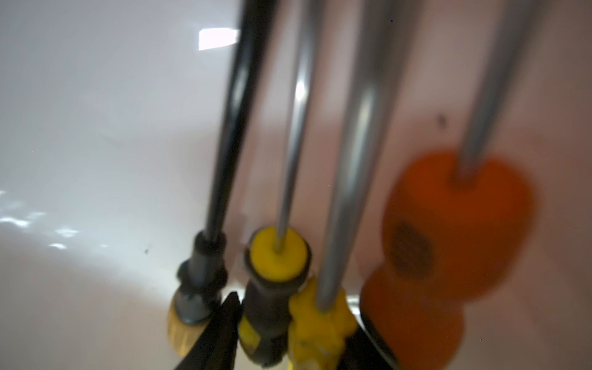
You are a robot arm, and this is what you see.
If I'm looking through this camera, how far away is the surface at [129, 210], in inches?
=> The camera is 3.3 in from the surface at [129, 210].
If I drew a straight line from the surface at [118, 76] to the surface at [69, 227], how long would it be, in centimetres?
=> They're about 7.0 cm apart.
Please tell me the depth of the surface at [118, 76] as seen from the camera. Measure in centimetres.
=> Depth: 6.2 cm.
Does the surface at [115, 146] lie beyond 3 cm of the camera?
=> Yep.
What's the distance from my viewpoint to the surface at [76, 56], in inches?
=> It's 2.4 in away.
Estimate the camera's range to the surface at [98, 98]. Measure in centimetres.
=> Somewhere near 6.6 cm.
